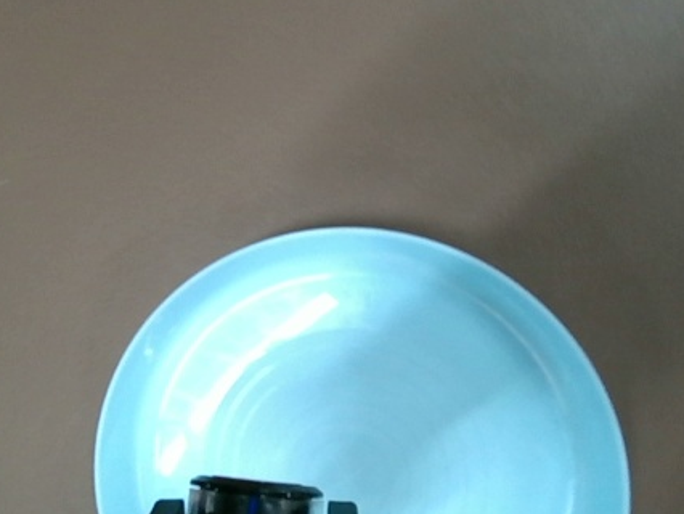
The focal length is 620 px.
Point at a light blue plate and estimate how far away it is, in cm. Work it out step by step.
Location: (371, 367)
Edges: (117, 369), (624, 459)
Size in pixels = sqrt((624 - 117)^2 + (459 - 369)^2) = 515 px
Physical size ≈ 17.5 cm
Distance = focal length * physical size / size in pixels = 620 * 17.5 / 515 = 21.1 cm
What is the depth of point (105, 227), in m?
0.24
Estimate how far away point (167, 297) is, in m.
0.22
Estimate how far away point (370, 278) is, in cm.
21.3
